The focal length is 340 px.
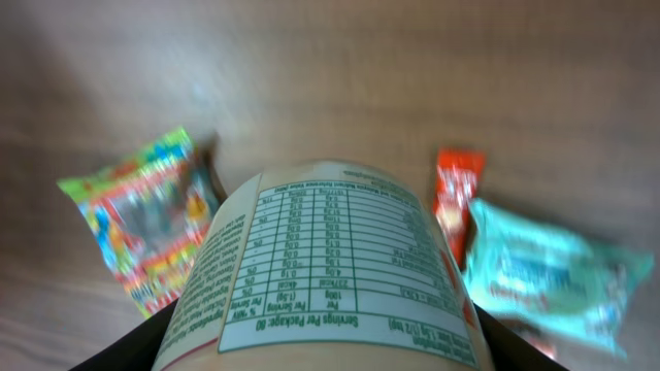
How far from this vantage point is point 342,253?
0.068 metres

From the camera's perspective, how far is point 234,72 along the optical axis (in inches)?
11.34

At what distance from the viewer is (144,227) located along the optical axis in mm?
298

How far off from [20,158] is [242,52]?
261mm

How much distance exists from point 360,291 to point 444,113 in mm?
233

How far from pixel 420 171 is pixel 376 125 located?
0.052 m

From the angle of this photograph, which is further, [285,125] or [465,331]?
[285,125]

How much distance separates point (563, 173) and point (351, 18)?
0.205 meters

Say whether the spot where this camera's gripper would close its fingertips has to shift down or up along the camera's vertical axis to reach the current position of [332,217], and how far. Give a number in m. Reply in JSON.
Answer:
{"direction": "up", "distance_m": 0.027}

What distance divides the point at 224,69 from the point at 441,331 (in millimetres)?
283

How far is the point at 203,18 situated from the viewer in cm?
28.6

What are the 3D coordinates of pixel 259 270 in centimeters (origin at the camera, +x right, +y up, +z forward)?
(-1.3, -1.7, 6.7)

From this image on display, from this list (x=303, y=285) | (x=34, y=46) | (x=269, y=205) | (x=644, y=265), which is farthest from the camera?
(x=34, y=46)

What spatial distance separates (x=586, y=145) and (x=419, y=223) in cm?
23.9

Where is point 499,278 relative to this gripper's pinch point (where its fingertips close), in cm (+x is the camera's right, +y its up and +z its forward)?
(12.8, -3.5, 15.1)

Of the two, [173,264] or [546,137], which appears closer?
[546,137]

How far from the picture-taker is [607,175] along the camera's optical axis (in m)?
0.250

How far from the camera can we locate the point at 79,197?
0.295m

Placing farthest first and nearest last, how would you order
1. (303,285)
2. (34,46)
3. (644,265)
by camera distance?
(34,46) > (644,265) > (303,285)

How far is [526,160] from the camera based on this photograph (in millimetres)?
258

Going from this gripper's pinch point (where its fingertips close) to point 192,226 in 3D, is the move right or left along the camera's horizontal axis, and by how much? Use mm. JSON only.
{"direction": "left", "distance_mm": 113}

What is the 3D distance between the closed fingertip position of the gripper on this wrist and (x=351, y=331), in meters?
0.041

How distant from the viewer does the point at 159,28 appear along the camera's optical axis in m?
0.294

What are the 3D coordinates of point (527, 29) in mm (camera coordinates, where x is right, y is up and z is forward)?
(149, 115, 246)

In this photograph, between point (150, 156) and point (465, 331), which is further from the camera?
point (150, 156)

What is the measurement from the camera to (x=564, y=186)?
0.256 metres

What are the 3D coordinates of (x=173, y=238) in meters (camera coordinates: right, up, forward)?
(-0.134, -0.047, 0.291)
